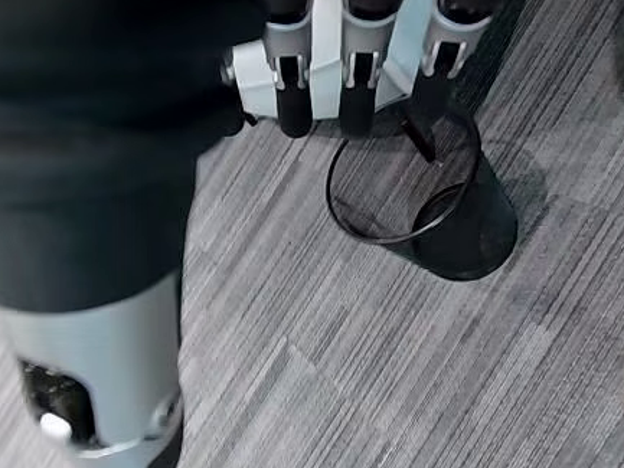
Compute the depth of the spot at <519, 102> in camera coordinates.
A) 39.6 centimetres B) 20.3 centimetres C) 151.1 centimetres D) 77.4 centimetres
D
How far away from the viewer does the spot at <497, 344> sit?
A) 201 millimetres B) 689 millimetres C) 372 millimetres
B
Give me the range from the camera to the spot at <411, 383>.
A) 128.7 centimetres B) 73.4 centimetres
B
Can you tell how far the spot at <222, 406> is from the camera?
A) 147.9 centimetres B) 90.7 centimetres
B
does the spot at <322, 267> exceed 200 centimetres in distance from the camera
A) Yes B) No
B
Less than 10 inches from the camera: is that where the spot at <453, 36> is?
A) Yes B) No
A
